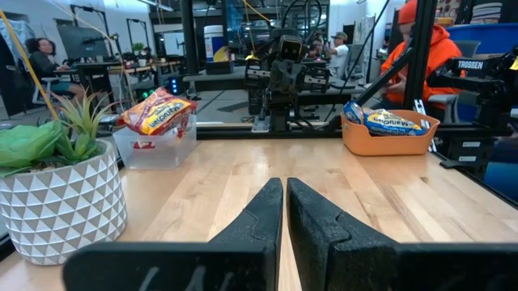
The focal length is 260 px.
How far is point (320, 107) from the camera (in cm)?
116.9
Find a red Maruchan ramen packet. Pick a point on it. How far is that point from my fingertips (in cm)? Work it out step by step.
Where the fingertips would meet: at (285, 193), depth: about 11.0 cm
Red Maruchan ramen packet: at (160, 113), depth: about 57.5 cm
Forward = object depth - fingertip depth = 57.5 - 11.0 = 46.5 cm
Right of the fingertips: about -23.0 cm
Down from the fingertips: about -9.5 cm
Distance = sqrt(forward^2 + right^2 + down^2) = sqrt(46.5^2 + (-23.0)^2 + (-9.5)^2) = 52.7 cm
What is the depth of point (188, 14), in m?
1.077
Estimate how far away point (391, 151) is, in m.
0.610
